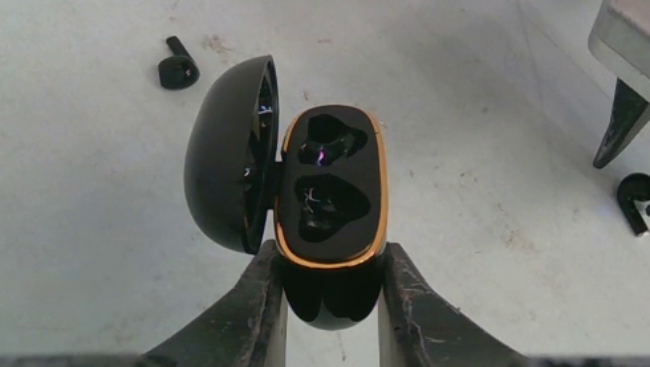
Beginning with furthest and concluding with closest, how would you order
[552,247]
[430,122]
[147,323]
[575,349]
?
[430,122] > [552,247] > [575,349] > [147,323]

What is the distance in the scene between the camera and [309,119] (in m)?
0.130

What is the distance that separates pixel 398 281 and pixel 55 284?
152 mm

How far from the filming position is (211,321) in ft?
0.310

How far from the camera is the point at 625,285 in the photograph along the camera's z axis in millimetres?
258

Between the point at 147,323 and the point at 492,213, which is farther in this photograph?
the point at 492,213

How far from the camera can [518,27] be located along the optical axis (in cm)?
32.8

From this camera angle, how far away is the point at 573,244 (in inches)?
10.38

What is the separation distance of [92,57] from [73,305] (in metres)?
0.115

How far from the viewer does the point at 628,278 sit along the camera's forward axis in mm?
260

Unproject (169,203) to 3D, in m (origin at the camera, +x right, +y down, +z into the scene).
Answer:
(-0.063, 0.008, 0.236)

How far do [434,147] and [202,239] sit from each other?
118 mm

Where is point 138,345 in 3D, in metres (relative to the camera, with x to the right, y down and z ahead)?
(-0.067, 0.058, 0.208)

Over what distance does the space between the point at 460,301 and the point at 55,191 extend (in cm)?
17.1

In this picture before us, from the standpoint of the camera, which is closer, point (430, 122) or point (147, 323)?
point (147, 323)

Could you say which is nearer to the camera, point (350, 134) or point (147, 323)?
point (350, 134)

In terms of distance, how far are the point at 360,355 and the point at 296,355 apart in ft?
0.081

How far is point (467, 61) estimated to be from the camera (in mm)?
306

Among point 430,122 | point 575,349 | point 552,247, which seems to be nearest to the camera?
point 575,349

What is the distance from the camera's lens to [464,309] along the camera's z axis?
0.780ft

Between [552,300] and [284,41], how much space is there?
177 millimetres

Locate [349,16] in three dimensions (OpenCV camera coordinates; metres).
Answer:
(0.014, -0.090, 0.306)

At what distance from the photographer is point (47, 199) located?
22.7cm
